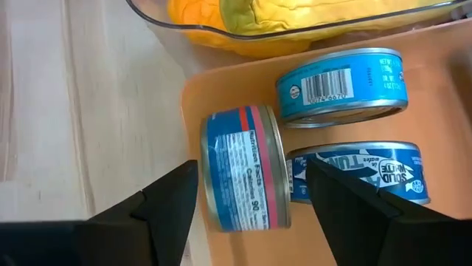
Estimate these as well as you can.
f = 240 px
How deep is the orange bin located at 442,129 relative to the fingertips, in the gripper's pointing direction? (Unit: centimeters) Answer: 10.8 cm
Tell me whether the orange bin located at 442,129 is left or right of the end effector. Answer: right
